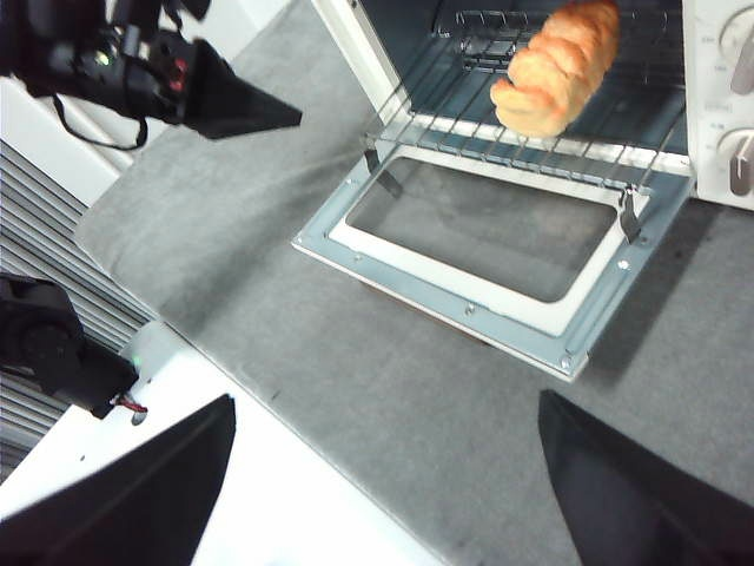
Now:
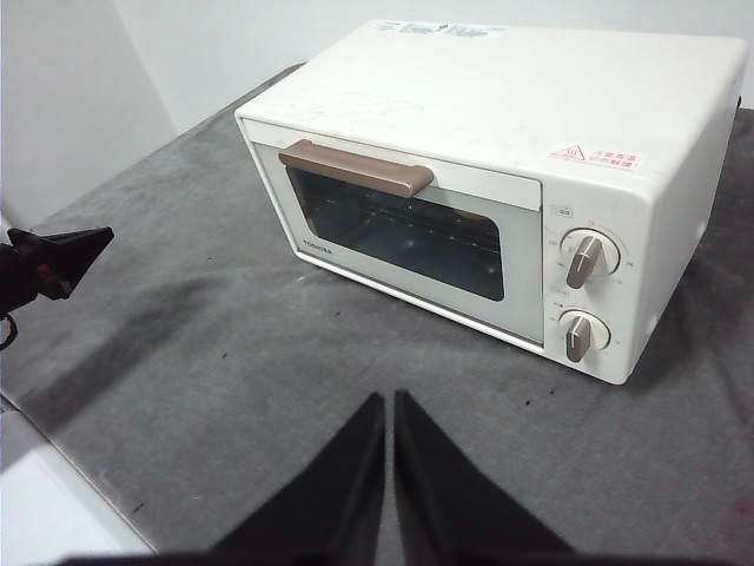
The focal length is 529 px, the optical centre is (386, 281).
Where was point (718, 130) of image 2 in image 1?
out of view
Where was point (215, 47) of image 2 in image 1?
out of view
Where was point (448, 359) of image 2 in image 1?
[574, 218]
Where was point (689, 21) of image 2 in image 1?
out of view
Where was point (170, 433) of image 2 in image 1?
[294, 325]
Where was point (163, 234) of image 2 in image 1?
[258, 136]
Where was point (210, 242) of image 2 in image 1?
[303, 136]
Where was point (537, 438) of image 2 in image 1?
[693, 293]
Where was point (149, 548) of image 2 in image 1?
[290, 430]
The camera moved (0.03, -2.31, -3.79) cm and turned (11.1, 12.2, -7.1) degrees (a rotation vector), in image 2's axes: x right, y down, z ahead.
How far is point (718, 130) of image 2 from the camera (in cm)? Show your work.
In image 1: out of view, so can't triangulate
Estimated depth ≈ 37.4 cm
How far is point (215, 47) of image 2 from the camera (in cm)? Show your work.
In image 1: out of view, so can't triangulate
Estimated depth ≈ 126.0 cm
